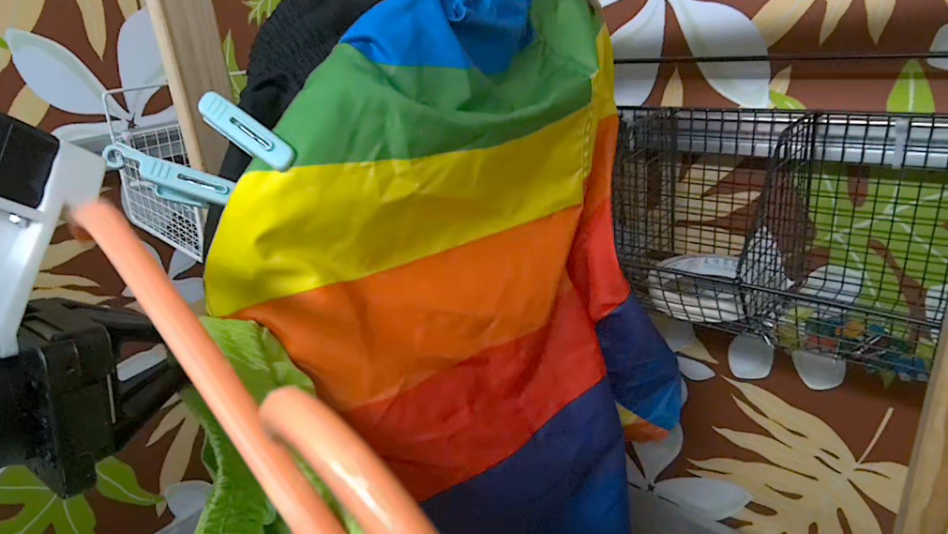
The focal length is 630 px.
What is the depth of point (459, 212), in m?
0.324
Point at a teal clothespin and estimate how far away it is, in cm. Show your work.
Location: (221, 114)
Edges: (199, 99), (291, 165)
Size in pixels = sqrt((291 - 199)^2 + (165 - 99)^2) = 113 px
True size: about 4.5 cm
Distance = focal length * true size / size in pixels = 630 * 4.5 / 113 = 25.1 cm
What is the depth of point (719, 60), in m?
0.492
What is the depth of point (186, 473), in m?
0.828
